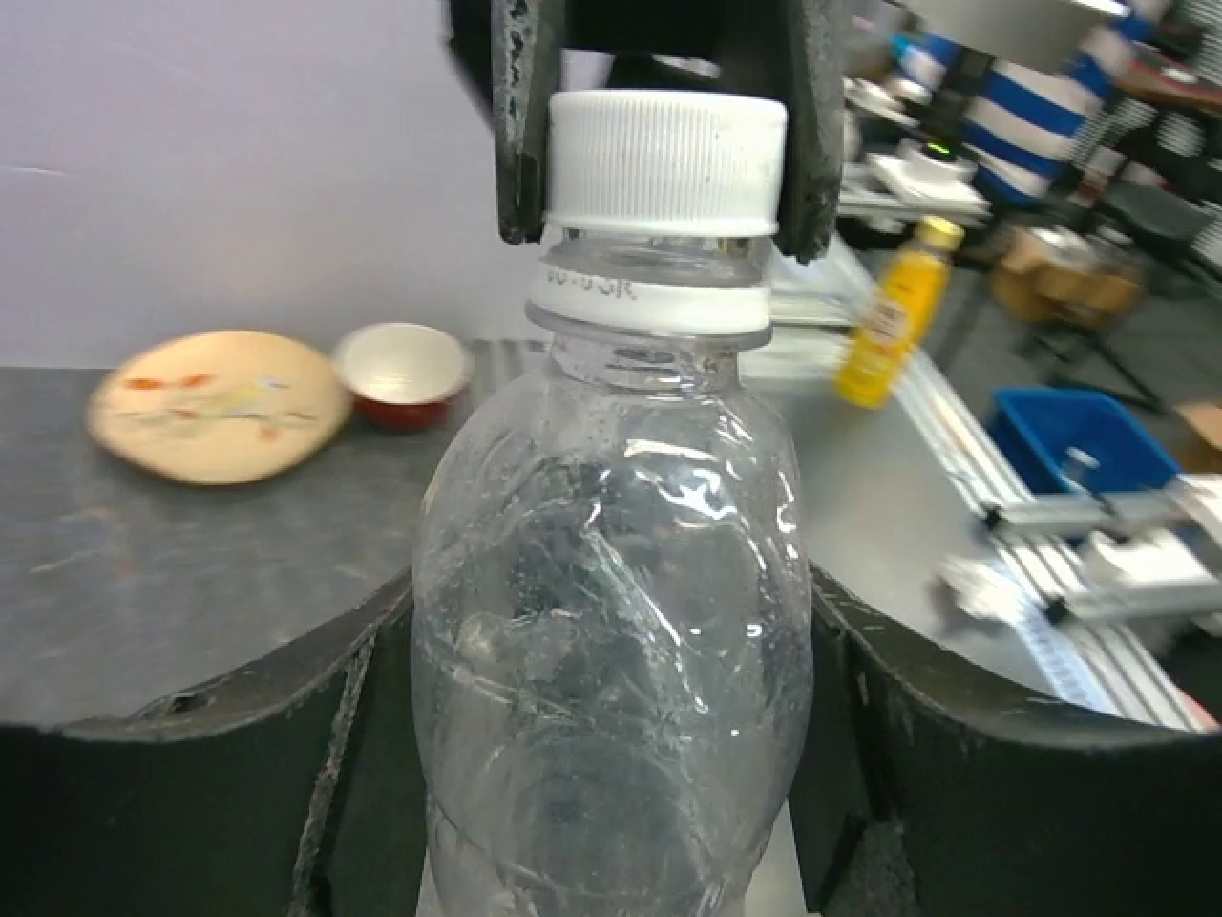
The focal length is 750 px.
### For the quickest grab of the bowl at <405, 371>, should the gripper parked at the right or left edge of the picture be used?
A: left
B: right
A

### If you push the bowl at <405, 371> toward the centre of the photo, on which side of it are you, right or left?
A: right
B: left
B

